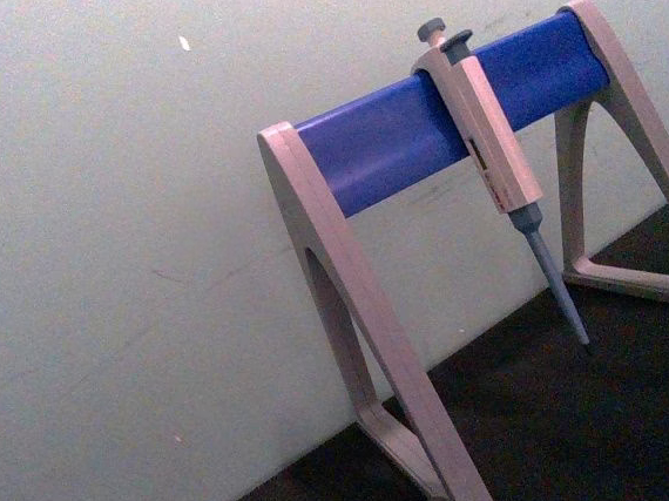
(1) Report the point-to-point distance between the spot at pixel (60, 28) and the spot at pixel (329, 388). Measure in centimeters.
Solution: about 38.0 cm
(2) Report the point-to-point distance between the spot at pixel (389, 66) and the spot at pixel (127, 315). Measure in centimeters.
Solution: about 32.4 cm
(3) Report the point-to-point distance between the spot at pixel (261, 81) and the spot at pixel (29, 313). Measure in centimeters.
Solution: about 27.1 cm
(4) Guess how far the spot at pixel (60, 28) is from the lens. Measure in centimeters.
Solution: about 35.4 cm
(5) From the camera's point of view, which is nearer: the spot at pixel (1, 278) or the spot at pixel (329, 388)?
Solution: the spot at pixel (1, 278)
